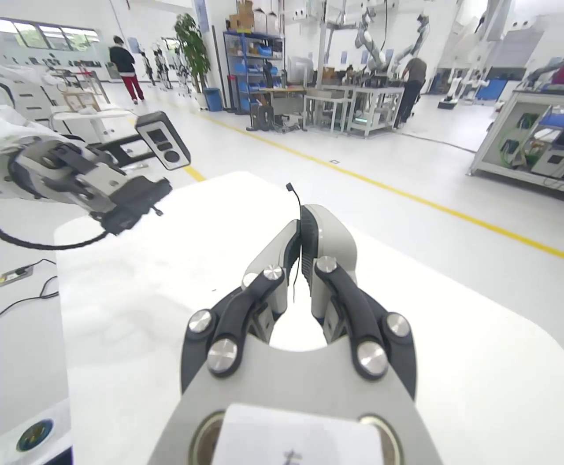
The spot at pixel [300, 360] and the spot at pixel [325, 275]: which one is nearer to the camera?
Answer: spot at pixel [300, 360]
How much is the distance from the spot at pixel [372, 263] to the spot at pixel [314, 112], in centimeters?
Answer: 431
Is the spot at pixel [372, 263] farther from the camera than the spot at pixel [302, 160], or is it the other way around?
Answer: spot at pixel [302, 160]
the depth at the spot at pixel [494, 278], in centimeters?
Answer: 126
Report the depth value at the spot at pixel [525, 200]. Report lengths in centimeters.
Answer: 206
